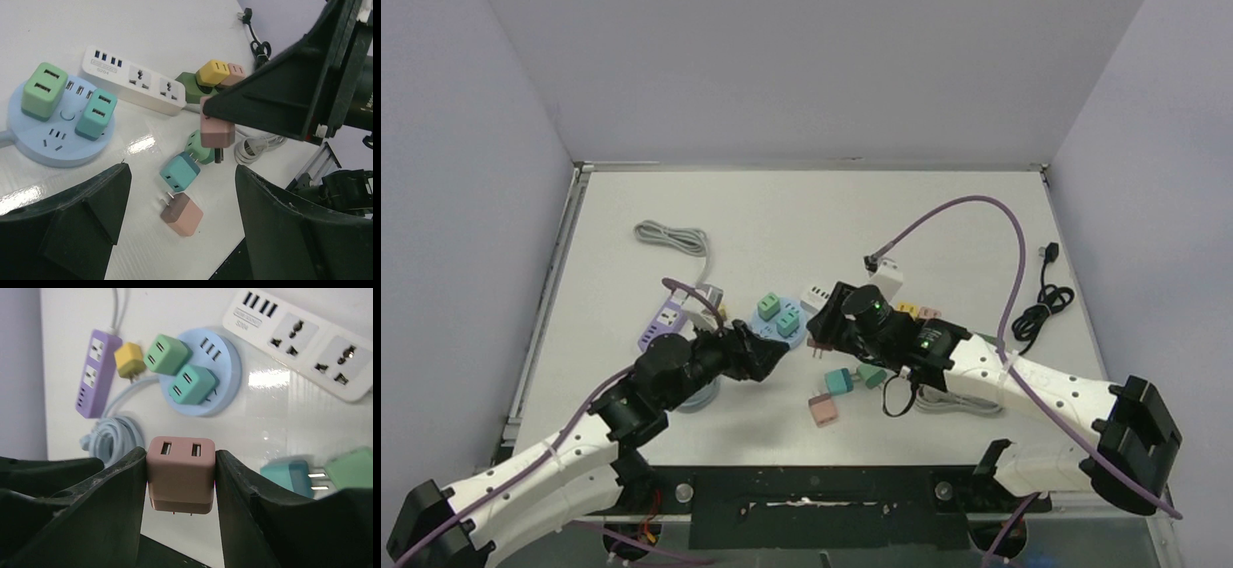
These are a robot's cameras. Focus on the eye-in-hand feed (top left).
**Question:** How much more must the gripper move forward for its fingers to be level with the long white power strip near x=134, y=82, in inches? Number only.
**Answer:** 7.5

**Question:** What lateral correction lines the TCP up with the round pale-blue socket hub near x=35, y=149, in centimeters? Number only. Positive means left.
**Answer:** 14.9

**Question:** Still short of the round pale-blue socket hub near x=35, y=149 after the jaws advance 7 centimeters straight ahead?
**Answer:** No

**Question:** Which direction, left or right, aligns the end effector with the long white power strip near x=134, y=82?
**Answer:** left

